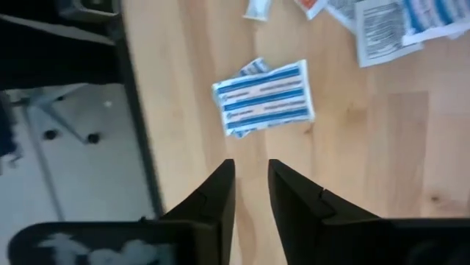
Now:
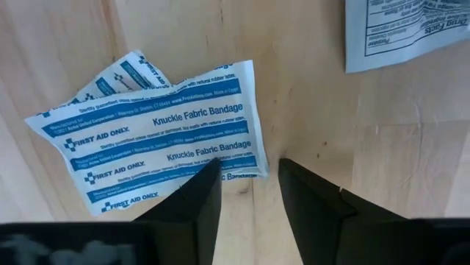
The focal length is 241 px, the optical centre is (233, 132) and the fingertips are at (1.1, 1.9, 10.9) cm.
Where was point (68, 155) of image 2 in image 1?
[223, 103]
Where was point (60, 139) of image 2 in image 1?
[222, 95]
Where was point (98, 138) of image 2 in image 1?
[236, 96]
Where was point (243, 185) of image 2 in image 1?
[307, 128]
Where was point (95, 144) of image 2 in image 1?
[234, 99]
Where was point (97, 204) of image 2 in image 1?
[229, 130]
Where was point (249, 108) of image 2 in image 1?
[304, 82]
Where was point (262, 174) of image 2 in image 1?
[311, 119]
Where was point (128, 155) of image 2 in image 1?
[247, 106]
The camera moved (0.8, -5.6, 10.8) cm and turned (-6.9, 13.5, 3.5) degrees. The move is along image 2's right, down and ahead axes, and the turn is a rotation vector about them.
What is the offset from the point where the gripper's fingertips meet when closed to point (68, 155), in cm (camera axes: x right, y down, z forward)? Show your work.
Match in image 1: (223, 103)
Lens distortion: small
With the camera's turn undone = (223, 103) rotated by (6.9, -13.5, -3.5) degrees = (161, 74)
Parallax in x = 161 - 68 = 93 px
Pixels from centre = 161 - 233 = -72 px
Depth = (focal length * move right - pixels from centre * move ahead) / parallax = (241 * 0.8 - (-72) * 10.8) / 93 = (192.8 - (-777.6)) / 93 = 970.4 / 93 = 10.4 cm
Right of the camera = (x - centre x) * depth / focal length = (68 - 233) * 10.4 / 241 = -7.1 cm
Down from the camera = (y - centre y) * depth / focal length = (155 - 132) * 10.4 / 241 = 1.0 cm
From the fingertips = (right, down, depth) - fingertips = (-7.1, 1.0, 10.4) - (1.1, 1.9, 10.9) = (-8.2, -0.9, -0.5) cm
Would closing now pinch that exact spot? no
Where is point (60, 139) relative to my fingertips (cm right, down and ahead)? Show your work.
Match in image 1: (222, 95)
Lens distortion: small
With the camera's turn undone = (222, 95) rotated by (6.9, -13.5, -3.5) degrees = (159, 65)
Parallax in x = 159 - 60 = 99 px
Pixels from centre = 159 - 233 = -74 px
Depth = (focal length * move right - pixels from centre * move ahead) / parallax = (241 * 0.8 - (-74) * 10.8) / 99 = (192.8 - (-799.2)) / 99 = 992 / 99 = 10.0 cm
Right of the camera = (x - centre x) * depth / focal length = (60 - 233) * 10.0 / 241 = -7.2 cm
Down from the camera = (y - centre y) * depth / focal length = (139 - 132) * 10.0 / 241 = 0.3 cm
From the fingertips = (right, down, depth) - fingertips = (-7.2, 0.3, 10.0) - (1.1, 1.9, 10.9) = (-8.3, -1.6, -0.9) cm
Would closing now pinch that exact spot? no
